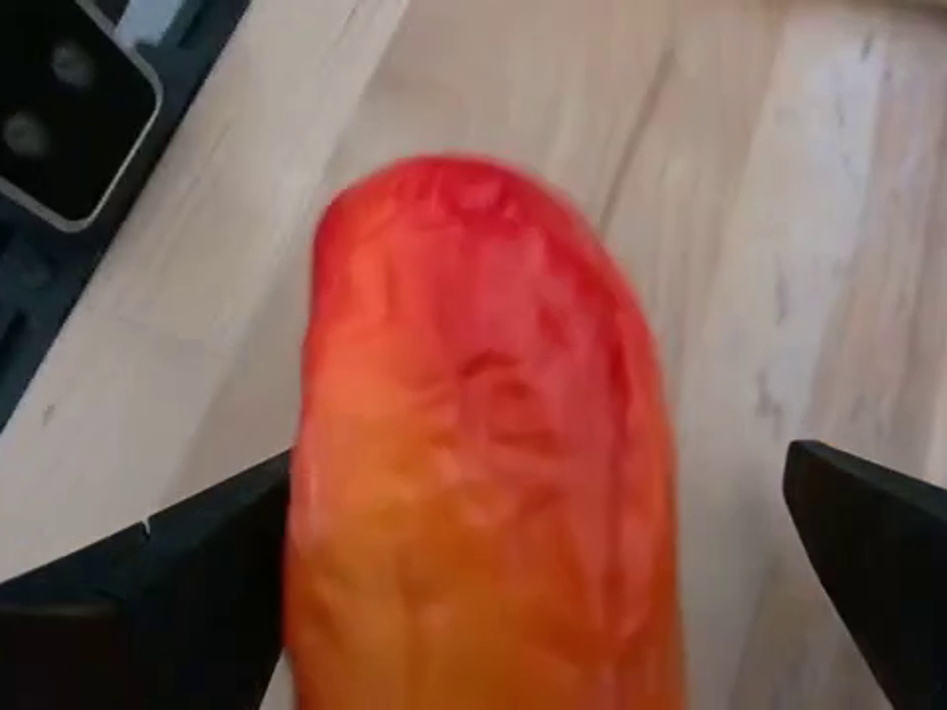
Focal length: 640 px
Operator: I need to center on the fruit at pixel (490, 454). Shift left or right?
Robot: Left.
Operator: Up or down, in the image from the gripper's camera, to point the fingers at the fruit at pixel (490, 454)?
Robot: Up.
